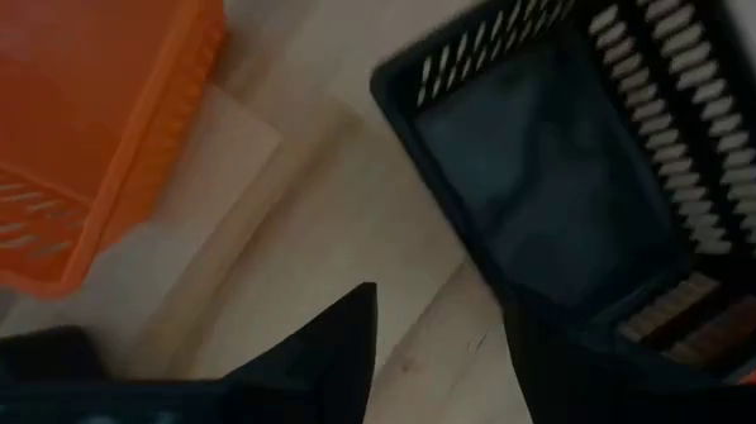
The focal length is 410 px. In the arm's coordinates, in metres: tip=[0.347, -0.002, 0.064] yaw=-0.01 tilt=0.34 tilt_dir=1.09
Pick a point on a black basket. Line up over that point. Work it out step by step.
Black basket: at (571, 189)
Going straight down, the gripper lands at: (406, 268)
Offset right in the picture ~ 0.076 m
Offset up in the picture ~ 0.035 m
Picture right, in the arm's axes = (cos(yaw), sin(yaw)) = (cos(-0.01), sin(-0.01)) = (1.000, -0.010)
Picture up, in the arm's axes = (-sin(yaw), cos(yaw)) = (0.010, 1.000)
Move = offset right * picture right + offset up * picture up = 0.076 * (1.000, -0.010) + 0.035 * (0.010, 1.000) = (0.076, 0.034) m
New position = tip + move = (0.347, -0.002) + (0.076, 0.034) = (0.423, 0.032) m
Distance to move = sqrt(0.076**2 + 0.034**2) = 0.083 m
Lined up to begin with (within 0.02 m)? 0.083 >= 0.02, so no
